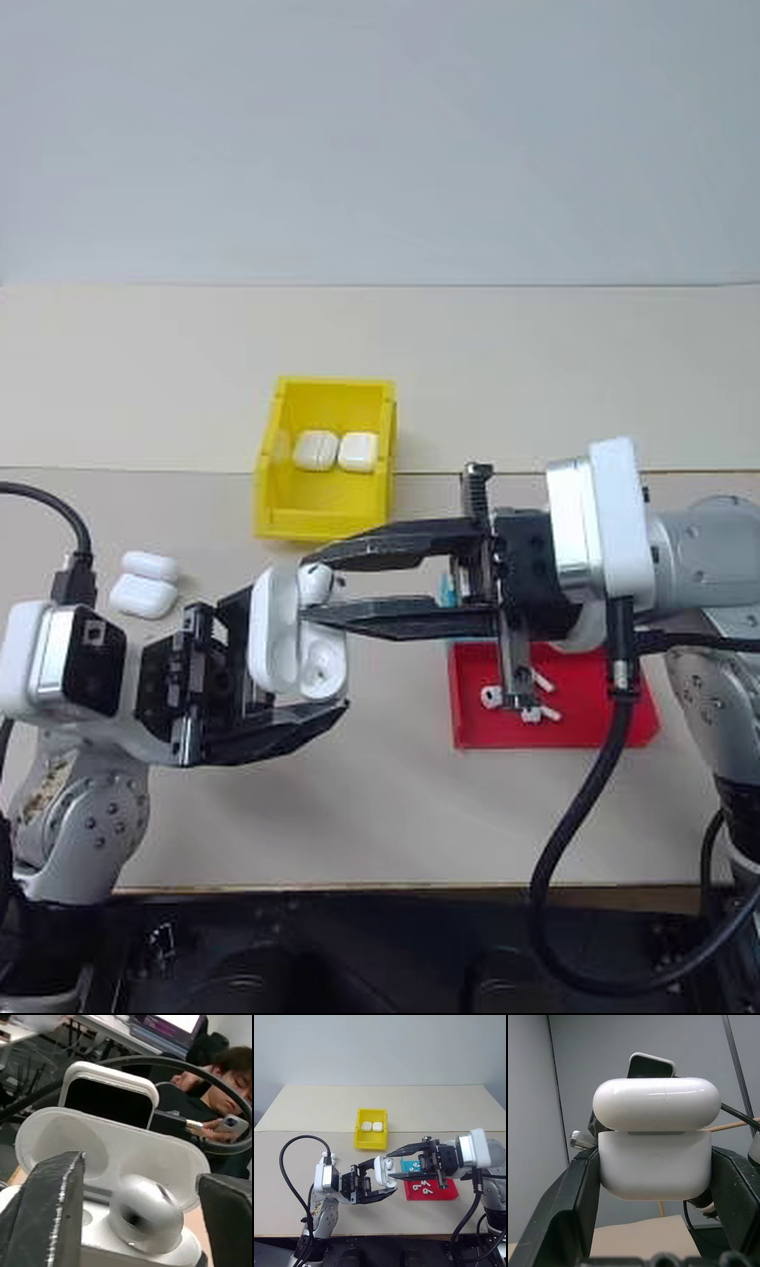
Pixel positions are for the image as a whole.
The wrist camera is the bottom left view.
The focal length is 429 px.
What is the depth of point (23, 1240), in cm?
6.3
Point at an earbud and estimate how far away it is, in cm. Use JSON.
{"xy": [144, 1212], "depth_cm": 13.0}
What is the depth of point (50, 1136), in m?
0.169
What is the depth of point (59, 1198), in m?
0.072
